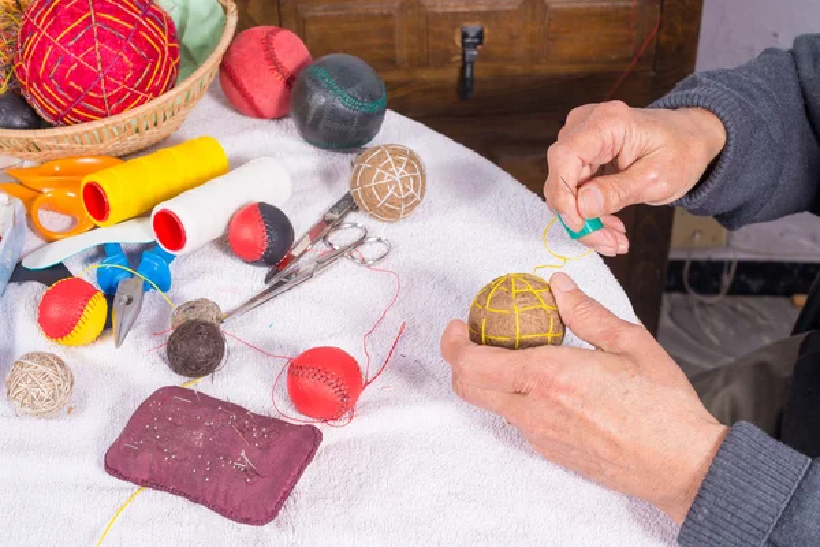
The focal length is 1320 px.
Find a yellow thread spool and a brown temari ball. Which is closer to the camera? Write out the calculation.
Yellow thread spool: at (151, 179), depth ≈ 92.6 cm
Brown temari ball: at (515, 313), depth ≈ 80.0 cm
Depths: 80.0 < 92.6
Answer: brown temari ball
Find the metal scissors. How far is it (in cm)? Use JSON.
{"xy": [323, 261], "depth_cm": 91.6}
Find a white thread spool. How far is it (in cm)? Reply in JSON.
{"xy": [217, 204], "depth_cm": 91.3}
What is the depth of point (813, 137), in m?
1.001
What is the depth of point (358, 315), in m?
0.886
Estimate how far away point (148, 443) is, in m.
0.785
